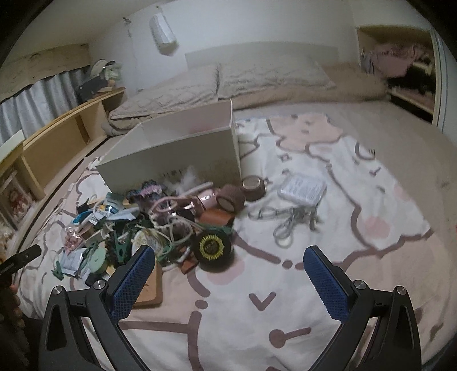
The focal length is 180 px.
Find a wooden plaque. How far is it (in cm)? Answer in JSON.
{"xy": [151, 288], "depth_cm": 17.5}
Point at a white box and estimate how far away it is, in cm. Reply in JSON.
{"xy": [177, 154], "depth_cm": 28.6}
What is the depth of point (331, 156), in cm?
33.6
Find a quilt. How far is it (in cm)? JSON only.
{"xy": [202, 84], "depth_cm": 83.2}
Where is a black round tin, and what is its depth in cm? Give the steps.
Location: (213, 247)
Endpoints: (212, 229), (212, 267)
Apparent size = 267 - 229 = 38 px
True size ≈ 4.6 cm
Depth = focal length * true size / apparent size = 180 * 4.6 / 38 = 21.8 cm
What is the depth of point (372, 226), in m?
0.189
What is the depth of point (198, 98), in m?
0.820
